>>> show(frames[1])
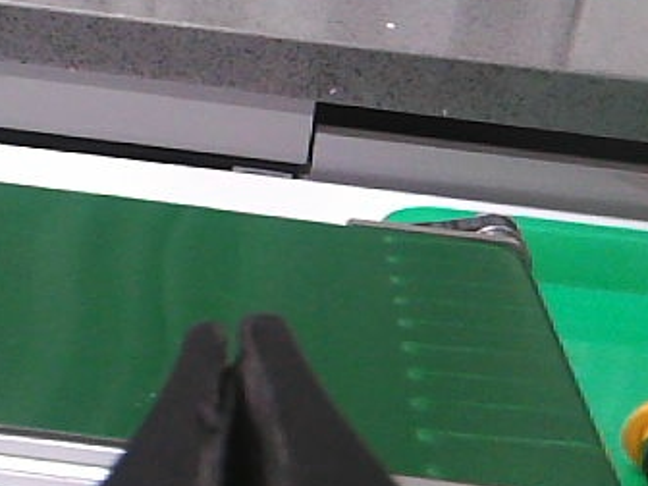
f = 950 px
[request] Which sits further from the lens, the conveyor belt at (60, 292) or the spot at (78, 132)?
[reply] The spot at (78, 132)
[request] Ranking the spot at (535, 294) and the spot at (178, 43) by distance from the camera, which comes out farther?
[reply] The spot at (178, 43)
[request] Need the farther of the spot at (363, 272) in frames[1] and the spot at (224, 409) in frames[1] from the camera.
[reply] The spot at (363, 272) in frames[1]
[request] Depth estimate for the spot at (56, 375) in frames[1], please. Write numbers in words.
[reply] Thirty centimetres
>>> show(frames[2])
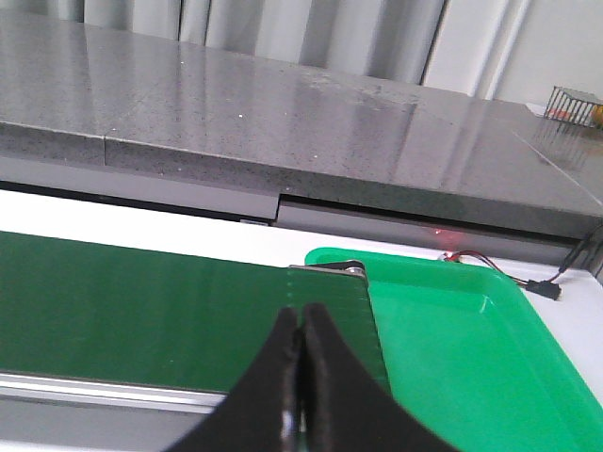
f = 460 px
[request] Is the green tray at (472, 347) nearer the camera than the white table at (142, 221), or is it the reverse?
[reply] The green tray
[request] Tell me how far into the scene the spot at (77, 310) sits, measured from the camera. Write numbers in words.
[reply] Thirty-five centimetres
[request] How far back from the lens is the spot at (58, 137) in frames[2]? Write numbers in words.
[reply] Fifty-six centimetres
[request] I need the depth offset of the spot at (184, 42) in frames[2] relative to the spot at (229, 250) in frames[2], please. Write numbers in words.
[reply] Fifty centimetres
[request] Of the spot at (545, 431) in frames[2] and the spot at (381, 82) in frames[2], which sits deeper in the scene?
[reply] The spot at (381, 82) in frames[2]
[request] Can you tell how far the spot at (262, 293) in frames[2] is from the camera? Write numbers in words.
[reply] Forty centimetres
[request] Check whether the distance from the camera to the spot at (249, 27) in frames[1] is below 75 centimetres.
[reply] Yep
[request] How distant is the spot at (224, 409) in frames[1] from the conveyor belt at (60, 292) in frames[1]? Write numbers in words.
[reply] Twenty-six centimetres
